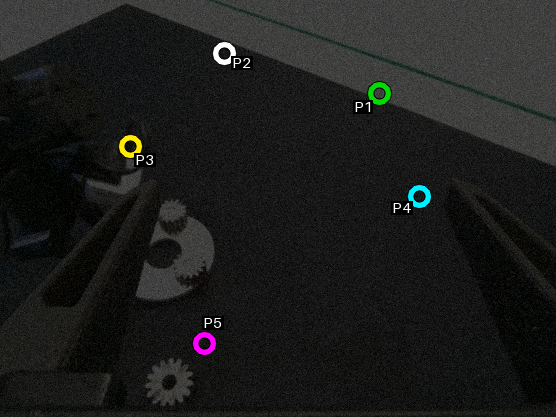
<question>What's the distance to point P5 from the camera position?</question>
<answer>Around 44.9 cm</answer>
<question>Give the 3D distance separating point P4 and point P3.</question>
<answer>Around 44.6 cm</answer>
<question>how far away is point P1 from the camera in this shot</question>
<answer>Around 78.5 cm</answer>
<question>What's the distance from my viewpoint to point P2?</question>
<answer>Around 86.1 cm</answer>
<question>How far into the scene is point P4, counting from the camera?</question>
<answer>Around 60.9 cm</answer>
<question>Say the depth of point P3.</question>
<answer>Around 37.3 cm</answer>
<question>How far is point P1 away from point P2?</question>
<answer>Around 36.2 cm</answer>
